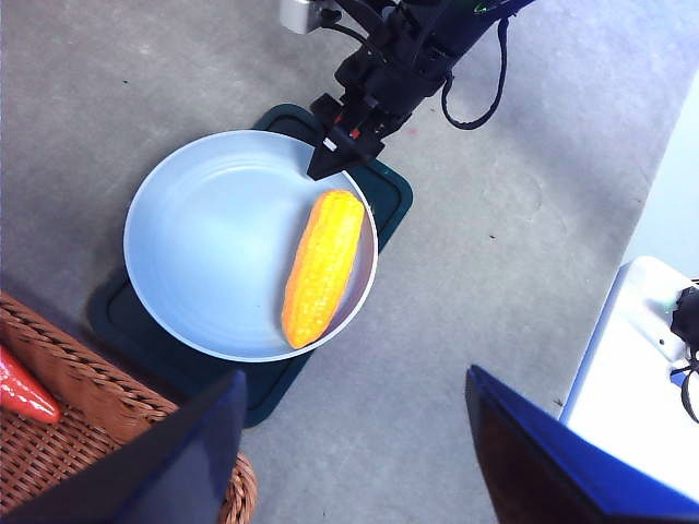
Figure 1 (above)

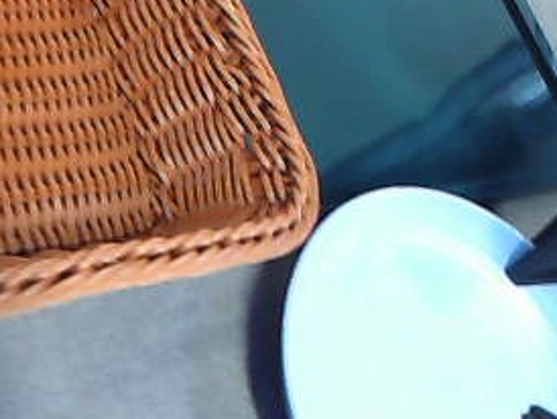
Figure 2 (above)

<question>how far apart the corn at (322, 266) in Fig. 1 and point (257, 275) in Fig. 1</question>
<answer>approx. 6.6 centimetres</answer>
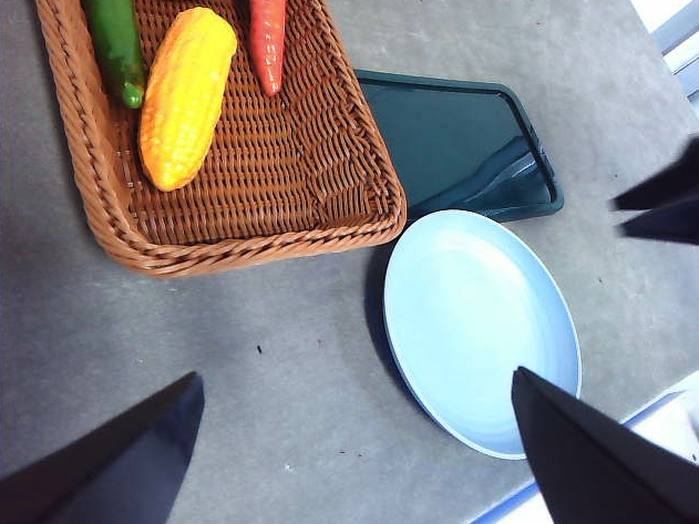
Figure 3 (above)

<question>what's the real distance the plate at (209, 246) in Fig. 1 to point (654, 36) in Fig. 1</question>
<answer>approx. 62.8 centimetres</answer>
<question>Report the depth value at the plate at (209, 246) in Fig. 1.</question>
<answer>approx. 42.8 centimetres</answer>
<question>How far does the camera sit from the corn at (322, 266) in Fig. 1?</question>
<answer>approx. 39.8 centimetres</answer>
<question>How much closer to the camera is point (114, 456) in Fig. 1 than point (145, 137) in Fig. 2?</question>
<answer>30.8 centimetres</answer>
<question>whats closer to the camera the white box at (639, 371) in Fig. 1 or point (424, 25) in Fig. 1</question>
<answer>point (424, 25) in Fig. 1</answer>
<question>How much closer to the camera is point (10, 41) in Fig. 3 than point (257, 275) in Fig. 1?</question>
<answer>9.8 centimetres</answer>
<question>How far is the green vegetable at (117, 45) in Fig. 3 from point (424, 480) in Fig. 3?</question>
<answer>approx. 34.9 centimetres</answer>
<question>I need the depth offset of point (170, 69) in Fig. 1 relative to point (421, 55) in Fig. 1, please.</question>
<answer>approx. 12.6 centimetres</answer>
